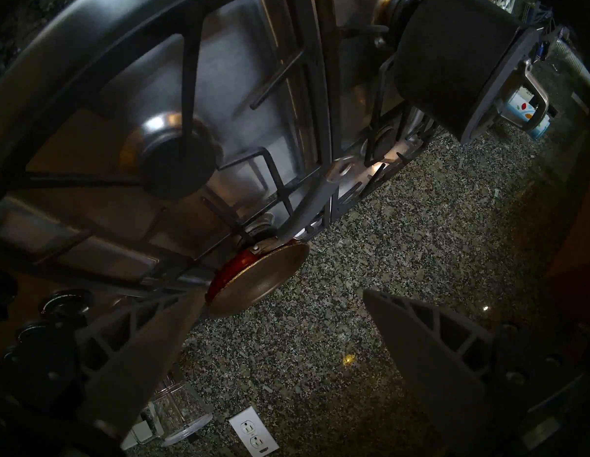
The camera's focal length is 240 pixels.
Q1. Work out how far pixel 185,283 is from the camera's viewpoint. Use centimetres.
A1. Approximately 34.0 cm.

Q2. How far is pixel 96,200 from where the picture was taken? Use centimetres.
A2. Approximately 16.6 cm.

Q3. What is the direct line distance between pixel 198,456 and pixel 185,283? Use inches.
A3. Approximately 19.4 in.

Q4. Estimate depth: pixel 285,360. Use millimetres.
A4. Approximately 516 mm.

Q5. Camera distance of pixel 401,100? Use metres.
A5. Approximately 0.323 m.

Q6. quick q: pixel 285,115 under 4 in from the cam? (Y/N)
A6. N.

